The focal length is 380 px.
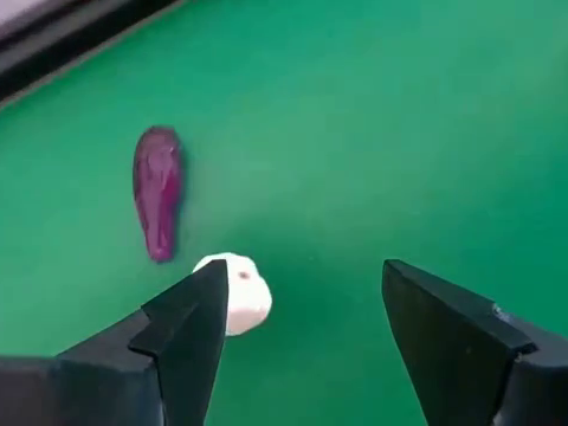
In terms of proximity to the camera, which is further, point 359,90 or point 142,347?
point 359,90

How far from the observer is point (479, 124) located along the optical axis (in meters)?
0.204

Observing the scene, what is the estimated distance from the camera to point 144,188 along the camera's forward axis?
6.47 inches

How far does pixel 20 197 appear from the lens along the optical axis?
0.568ft

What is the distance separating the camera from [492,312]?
7.4 cm

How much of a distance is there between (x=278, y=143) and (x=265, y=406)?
125 mm

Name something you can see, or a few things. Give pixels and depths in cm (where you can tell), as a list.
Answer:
- slim purple vegetable (156,193): 16.4 cm
- knobbly white garlic bulb (234,295)

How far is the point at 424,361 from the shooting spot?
0.085 metres

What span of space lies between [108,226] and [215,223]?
0.164 feet

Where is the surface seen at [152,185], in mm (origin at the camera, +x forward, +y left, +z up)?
(164, 57, 12)

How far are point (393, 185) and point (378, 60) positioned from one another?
6.6 centimetres

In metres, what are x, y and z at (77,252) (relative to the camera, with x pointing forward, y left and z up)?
(0.174, 0.096, -0.018)

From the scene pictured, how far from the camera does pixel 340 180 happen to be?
0.192 m

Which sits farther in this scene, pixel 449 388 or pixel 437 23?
pixel 437 23

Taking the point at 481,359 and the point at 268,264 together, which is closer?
the point at 481,359

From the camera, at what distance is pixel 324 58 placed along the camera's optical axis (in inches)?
7.79

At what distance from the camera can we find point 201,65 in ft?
0.623

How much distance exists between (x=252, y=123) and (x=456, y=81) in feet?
0.362
